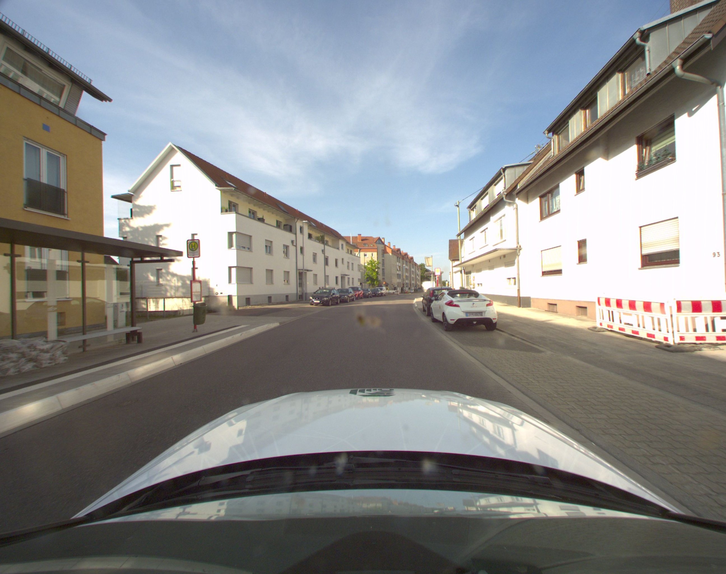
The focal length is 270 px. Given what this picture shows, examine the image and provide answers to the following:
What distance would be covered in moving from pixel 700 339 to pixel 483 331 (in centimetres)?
455

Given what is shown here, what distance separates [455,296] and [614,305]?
14.0 ft

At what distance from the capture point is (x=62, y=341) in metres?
5.70

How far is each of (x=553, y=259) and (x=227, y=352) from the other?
1394 cm

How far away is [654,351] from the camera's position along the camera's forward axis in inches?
228

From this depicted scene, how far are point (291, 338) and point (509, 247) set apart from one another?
14.0m

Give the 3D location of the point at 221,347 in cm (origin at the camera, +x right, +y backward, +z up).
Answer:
(-399, -739, -166)

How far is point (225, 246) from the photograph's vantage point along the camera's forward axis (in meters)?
21.7

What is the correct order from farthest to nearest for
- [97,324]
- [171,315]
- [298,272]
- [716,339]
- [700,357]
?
[298,272] → [171,315] → [97,324] → [716,339] → [700,357]

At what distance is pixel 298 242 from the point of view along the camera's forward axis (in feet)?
102

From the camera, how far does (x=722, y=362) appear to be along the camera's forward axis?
16.1 feet

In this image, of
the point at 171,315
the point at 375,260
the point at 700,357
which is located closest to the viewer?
the point at 700,357

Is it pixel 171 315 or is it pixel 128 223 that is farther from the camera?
pixel 128 223

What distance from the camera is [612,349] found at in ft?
20.2

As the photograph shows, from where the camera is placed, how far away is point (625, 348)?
20.0ft

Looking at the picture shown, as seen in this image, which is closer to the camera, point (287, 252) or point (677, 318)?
point (677, 318)

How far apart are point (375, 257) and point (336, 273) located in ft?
117

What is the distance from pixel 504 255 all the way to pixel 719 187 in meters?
11.2

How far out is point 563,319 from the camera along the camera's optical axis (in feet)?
34.1

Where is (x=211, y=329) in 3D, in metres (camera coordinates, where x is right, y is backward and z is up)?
(-5.59, -9.71, -1.54)

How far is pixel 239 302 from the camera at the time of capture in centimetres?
2190

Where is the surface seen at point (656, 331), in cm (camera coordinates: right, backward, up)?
(779, -733, -123)

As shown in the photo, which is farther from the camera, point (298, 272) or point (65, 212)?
point (298, 272)
